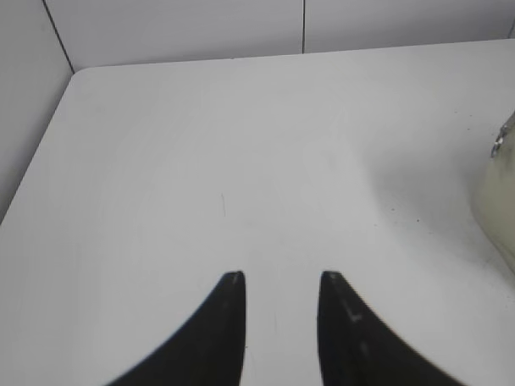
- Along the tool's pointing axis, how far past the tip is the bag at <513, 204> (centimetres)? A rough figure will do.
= 25
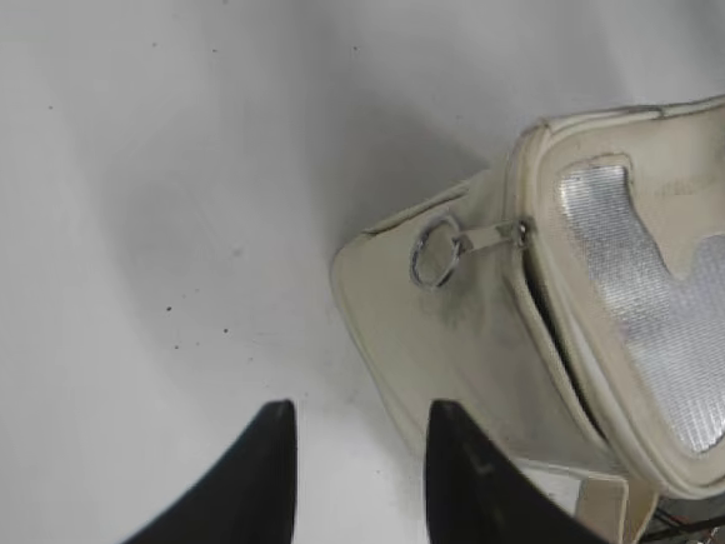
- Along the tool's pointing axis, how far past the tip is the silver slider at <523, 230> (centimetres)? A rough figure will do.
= 9
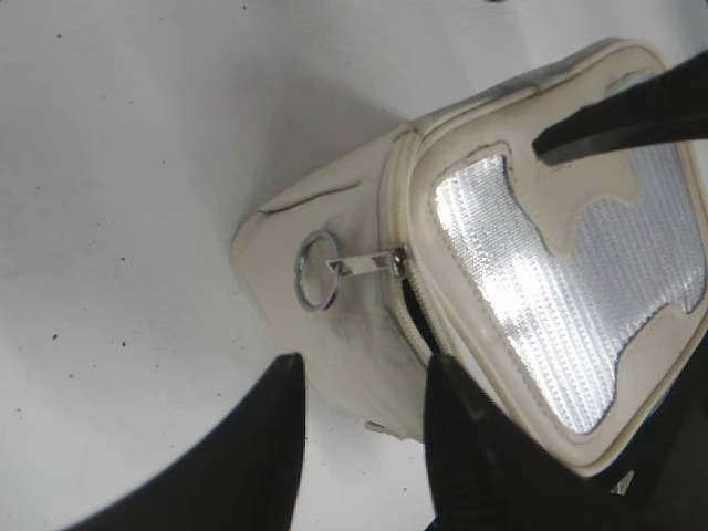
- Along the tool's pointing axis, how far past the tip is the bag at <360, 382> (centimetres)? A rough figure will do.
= 8
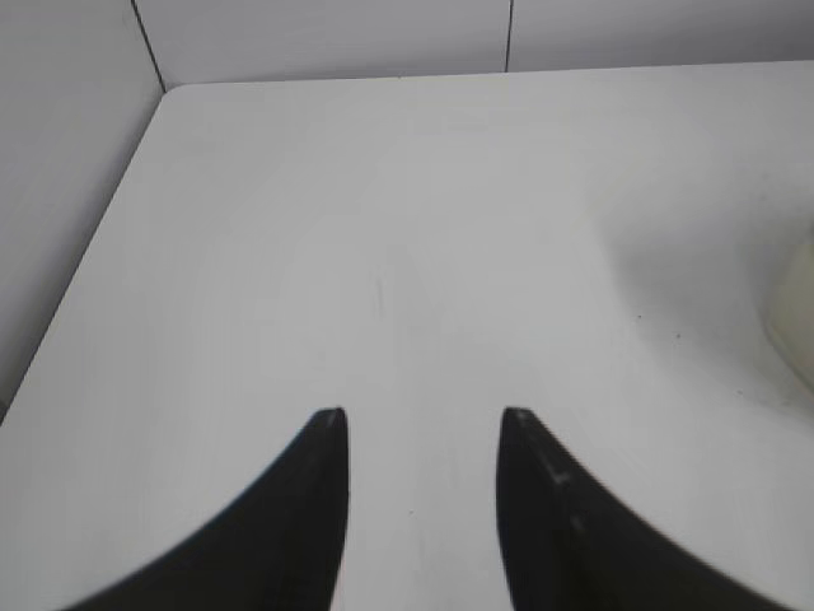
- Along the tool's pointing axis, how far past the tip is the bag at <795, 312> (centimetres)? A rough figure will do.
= 27
